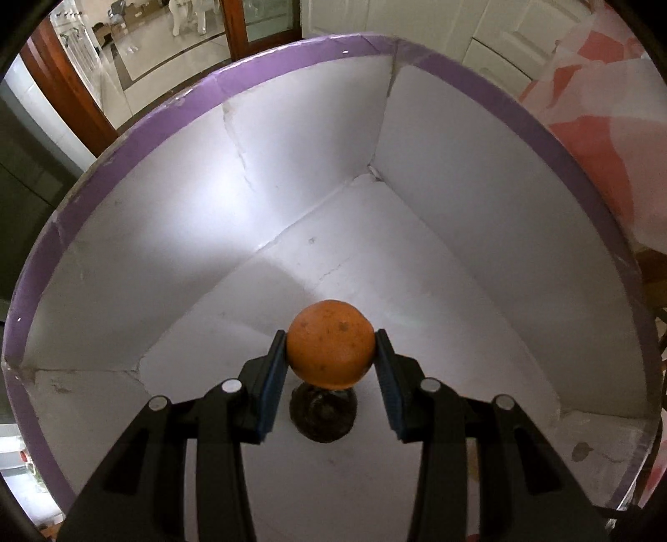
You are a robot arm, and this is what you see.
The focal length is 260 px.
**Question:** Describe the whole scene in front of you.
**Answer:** Your black gripper is holding a round orange fruit over a white-lined box with a purple rim. A dark, round fruit-like object lies at the bottom of the box. Around the box you can see parts of a room, including white panelled cabinets, a wooden frame and a red and white checked material.

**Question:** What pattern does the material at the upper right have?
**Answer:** It has a red and white checked pattern.

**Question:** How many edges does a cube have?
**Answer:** A cube has twelve edges.

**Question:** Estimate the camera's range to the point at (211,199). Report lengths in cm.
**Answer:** ~10.7cm

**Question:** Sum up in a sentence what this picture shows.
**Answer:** Your gripper is holding an orange fruit inside a white box that has a dark, round object at the bottom.

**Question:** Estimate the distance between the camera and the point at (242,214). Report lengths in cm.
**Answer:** ~13.1cm

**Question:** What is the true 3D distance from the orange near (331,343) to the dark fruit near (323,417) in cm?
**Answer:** ~5.0cm

